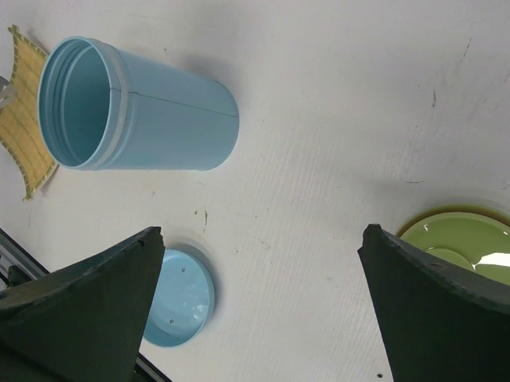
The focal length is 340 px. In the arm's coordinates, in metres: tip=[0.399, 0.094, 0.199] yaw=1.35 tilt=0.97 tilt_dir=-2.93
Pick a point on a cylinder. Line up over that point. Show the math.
Cylinder: at (141, 111)
Where the gripper would land: (371, 207)
Error right in the image ≈ -0.140 m
Error up in the image ≈ 0.077 m
Image right, in the arm's axes = (cos(yaw), sin(yaw)) = (cos(1.35), sin(1.35)) = (0.219, 0.976)
Image up, in the arm's axes = (-sin(yaw), cos(yaw)) = (-0.976, 0.219)
Move = error right × image right + error up × image up = -0.140 × (0.219, 0.976) + 0.077 × (-0.976, 0.219) = (-0.106, -0.120) m
New position = tip + move = (0.399, 0.094) + (-0.106, -0.120) = (0.293, -0.026) m
Length of the move = √((-0.106)² + (-0.120)²) = 0.160 m
Already lined up (within 0.02 m)? 0.160 ≥ 0.02, so no
